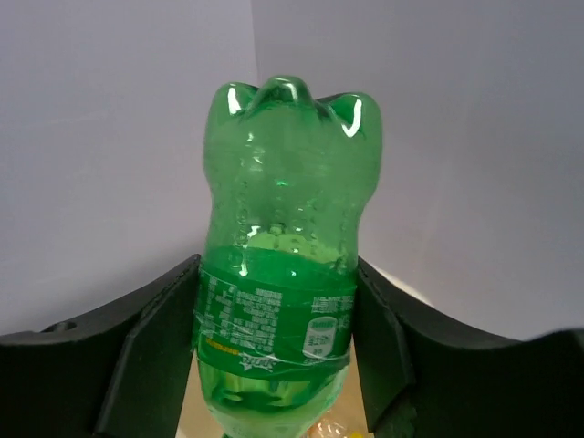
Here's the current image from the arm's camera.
**Straight-line distance, gripper fingertips to the bottle at x=293, y=160? Roughly is fine. Reply in plain English.**
Estimated at 5 centimetres.

